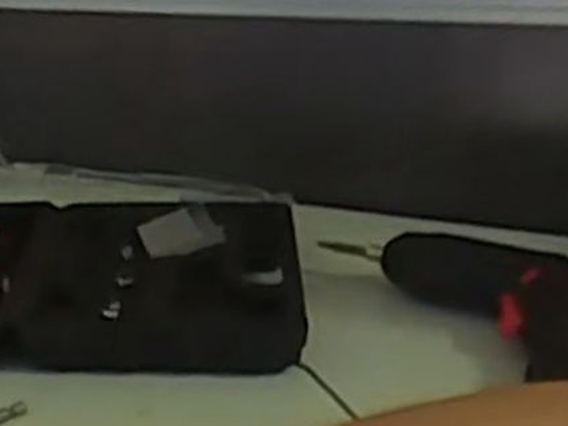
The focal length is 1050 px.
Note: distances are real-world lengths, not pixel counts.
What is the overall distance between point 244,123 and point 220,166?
1.49 inches

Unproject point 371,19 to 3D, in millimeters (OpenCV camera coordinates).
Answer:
(57, -134, 776)

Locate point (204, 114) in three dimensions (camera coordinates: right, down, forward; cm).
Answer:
(-6.2, -7.5, 81.6)

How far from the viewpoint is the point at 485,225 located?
2.631 feet

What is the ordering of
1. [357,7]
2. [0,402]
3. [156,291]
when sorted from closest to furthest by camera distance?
1. [0,402]
2. [156,291]
3. [357,7]

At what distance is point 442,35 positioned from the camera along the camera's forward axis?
2.507 feet

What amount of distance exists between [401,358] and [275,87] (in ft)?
0.877

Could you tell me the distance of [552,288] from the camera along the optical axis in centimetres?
62.6

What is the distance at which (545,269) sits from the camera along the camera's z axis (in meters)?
0.636

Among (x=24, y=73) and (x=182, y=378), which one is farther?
(x=24, y=73)

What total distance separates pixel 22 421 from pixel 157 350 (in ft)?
0.305

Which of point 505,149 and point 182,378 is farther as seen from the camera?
point 505,149

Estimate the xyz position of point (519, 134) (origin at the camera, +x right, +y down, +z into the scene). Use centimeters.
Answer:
(15.5, -5.2, 77.5)

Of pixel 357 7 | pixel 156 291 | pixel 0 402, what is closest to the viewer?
pixel 0 402

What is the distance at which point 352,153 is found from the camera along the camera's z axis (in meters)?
0.809

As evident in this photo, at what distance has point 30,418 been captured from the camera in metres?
0.537

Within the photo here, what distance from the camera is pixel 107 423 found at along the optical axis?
1.795 feet

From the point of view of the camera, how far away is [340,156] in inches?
31.85

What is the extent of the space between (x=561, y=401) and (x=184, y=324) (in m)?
0.269

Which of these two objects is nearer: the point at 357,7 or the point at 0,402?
the point at 0,402

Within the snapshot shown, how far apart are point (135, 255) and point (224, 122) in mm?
149

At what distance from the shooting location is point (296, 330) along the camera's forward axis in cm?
59.2

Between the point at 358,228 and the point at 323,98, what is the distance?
3.92 inches
